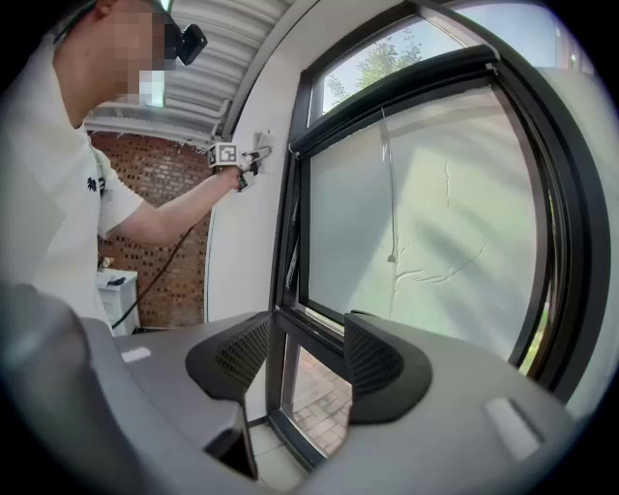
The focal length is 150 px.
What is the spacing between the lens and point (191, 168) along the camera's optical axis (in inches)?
52.04

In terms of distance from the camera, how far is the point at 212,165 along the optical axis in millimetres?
352

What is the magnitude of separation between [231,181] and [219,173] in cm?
4.4

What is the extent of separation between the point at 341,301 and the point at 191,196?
599mm

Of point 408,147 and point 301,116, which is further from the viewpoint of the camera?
point 301,116

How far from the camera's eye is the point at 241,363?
62 millimetres

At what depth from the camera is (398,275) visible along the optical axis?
36.8 cm

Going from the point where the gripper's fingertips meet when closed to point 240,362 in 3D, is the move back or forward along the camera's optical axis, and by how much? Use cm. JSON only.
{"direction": "back", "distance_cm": 4.5}

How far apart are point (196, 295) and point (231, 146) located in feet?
5.621

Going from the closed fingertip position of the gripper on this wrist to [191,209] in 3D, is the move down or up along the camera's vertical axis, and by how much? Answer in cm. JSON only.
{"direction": "up", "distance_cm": 15.1}

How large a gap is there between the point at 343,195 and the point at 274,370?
903 mm

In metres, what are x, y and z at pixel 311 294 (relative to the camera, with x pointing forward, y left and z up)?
(0.650, -0.016, -0.230)

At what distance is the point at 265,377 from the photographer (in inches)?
23.35

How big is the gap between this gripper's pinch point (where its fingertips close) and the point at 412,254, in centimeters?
37.0

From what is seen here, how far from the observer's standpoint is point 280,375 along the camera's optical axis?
635 millimetres

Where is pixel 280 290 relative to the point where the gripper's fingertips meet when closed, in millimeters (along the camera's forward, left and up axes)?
(479, 111, -139)

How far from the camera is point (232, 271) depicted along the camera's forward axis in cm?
52.9

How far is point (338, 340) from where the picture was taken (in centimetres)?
36.9

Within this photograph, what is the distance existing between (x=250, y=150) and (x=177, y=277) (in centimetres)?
158.0

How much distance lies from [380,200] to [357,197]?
0.087 metres

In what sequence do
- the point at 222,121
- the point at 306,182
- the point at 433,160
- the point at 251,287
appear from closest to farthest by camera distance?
the point at 433,160, the point at 251,287, the point at 306,182, the point at 222,121

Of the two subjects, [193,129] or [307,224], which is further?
[193,129]

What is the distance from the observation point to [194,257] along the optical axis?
139.1 centimetres

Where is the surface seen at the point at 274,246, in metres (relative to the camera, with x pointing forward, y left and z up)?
(0.633, 0.151, -0.008)

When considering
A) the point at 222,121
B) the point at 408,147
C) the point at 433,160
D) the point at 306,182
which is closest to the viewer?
the point at 433,160

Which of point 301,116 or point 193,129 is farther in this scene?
point 193,129

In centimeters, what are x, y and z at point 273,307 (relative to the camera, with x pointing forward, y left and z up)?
(60.8, 15.6, -28.2)
